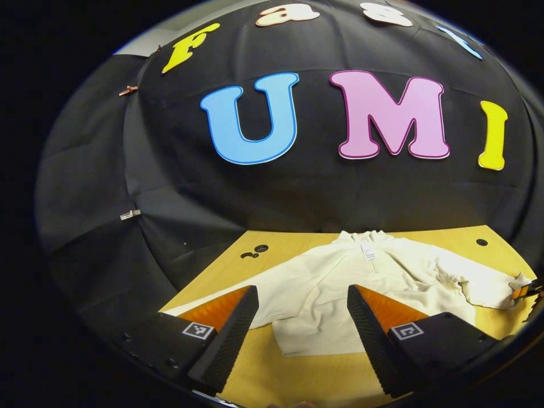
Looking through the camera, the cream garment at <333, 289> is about 37 cm away.
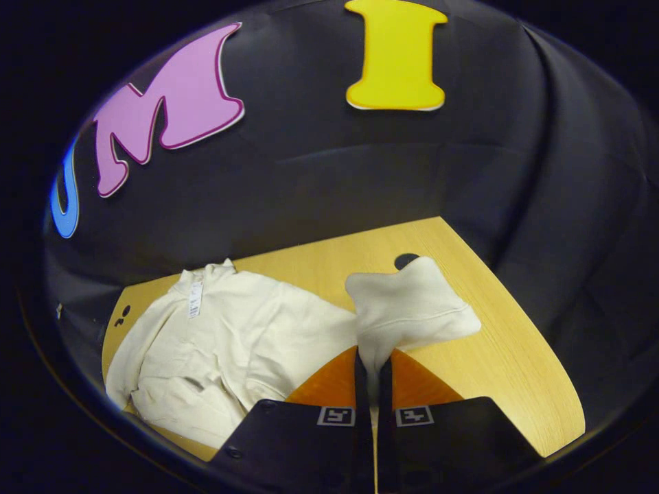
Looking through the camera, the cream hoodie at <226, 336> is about 32 cm away.
